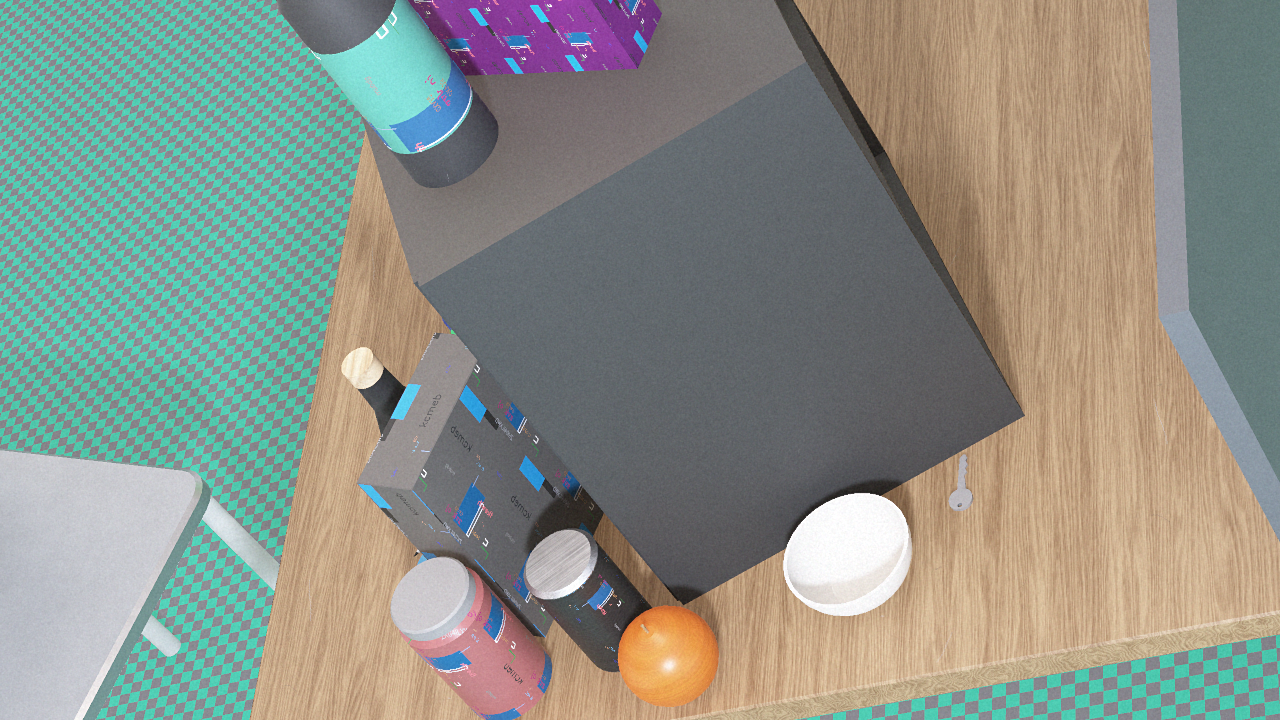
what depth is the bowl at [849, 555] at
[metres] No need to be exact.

~2.3 meters

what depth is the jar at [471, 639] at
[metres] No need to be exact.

~2.3 meters

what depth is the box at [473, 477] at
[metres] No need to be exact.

~2.3 meters

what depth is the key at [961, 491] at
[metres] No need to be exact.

~2.3 meters

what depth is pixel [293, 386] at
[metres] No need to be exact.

~4.2 meters

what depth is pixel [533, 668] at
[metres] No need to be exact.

~2.3 meters

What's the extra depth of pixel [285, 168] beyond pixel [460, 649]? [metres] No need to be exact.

~2.2 meters

